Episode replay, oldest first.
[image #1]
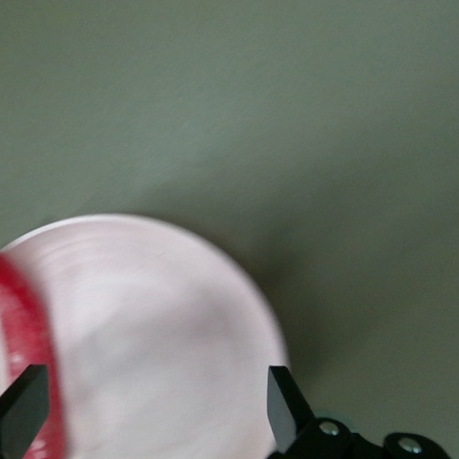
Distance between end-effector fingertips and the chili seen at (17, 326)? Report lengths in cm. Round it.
9 cm
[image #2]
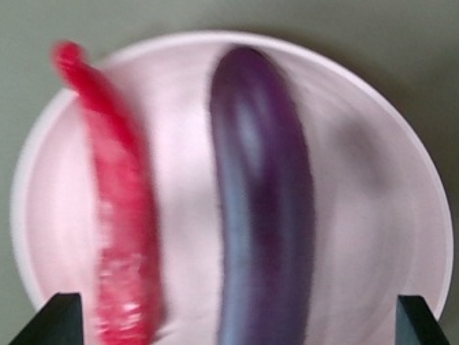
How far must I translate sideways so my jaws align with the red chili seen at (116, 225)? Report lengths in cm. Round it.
left 6 cm
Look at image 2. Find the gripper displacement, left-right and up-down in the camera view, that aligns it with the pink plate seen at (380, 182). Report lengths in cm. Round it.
right 6 cm, up 2 cm
